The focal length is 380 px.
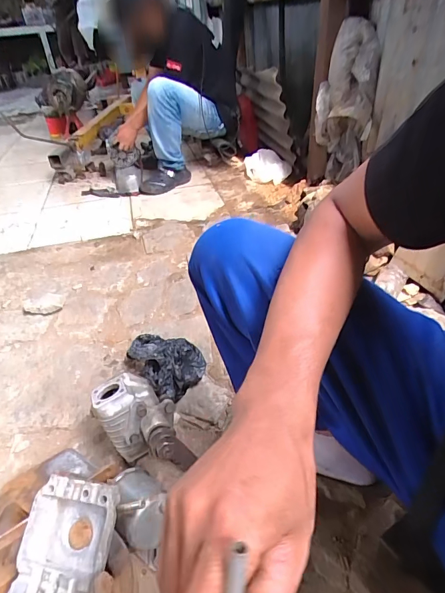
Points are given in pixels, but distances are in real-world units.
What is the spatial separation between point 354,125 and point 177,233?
730 mm

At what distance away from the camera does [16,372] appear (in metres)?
0.915

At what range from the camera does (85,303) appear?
109.2 cm

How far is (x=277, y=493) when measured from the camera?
183 mm

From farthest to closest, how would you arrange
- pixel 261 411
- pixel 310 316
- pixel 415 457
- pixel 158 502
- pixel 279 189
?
pixel 279 189 > pixel 158 502 > pixel 415 457 > pixel 310 316 > pixel 261 411

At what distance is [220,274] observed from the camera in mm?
404

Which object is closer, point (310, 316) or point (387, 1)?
point (310, 316)

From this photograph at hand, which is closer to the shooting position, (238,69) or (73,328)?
(73,328)

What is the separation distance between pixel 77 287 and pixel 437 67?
1.178m

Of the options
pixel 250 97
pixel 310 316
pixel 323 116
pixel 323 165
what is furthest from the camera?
pixel 250 97

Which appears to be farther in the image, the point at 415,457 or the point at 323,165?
the point at 323,165

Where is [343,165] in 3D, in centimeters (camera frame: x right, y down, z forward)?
(46.1, -50.2, 145.5)

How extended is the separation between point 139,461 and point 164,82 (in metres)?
1.415

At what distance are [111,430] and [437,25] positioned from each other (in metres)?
1.235

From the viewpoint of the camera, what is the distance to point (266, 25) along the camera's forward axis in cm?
200.2

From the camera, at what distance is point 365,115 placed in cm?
125.9

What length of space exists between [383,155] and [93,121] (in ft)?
8.630

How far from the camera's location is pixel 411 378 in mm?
395

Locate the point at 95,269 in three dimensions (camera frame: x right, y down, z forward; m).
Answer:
(-0.424, -0.091, 1.273)

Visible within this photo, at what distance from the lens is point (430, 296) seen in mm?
973

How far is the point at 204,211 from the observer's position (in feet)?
5.241

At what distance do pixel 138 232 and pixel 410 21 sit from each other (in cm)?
107.1

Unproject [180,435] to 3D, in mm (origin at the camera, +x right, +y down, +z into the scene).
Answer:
(-84, 281, 767)
